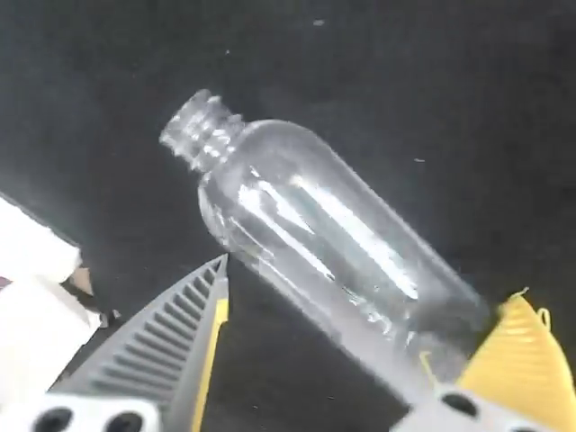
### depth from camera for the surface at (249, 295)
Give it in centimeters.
18.2 cm

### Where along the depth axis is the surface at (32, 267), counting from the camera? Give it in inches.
7.6 in

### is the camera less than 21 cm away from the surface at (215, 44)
Yes

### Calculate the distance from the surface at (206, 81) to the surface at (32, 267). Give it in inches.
5.3 in

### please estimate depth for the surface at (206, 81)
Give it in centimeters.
12.6 cm

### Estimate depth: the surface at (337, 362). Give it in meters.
0.192 m

